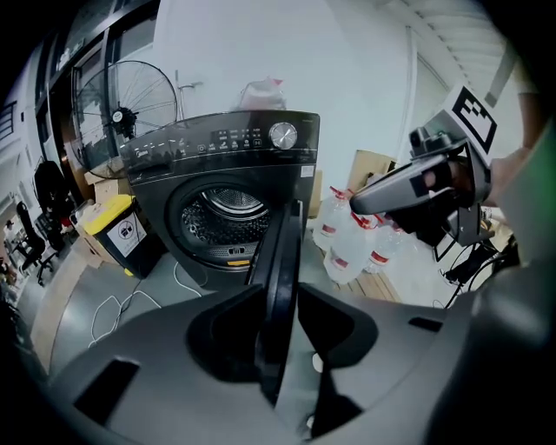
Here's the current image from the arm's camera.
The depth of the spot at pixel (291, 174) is 35.7 centimeters.
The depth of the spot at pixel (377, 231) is 67.1 centimeters.
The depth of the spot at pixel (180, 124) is 22.3 centimeters.
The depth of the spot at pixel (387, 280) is 95.0 centimeters.
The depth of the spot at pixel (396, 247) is 84.2 centimeters.
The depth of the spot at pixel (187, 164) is 28.2 centimeters.
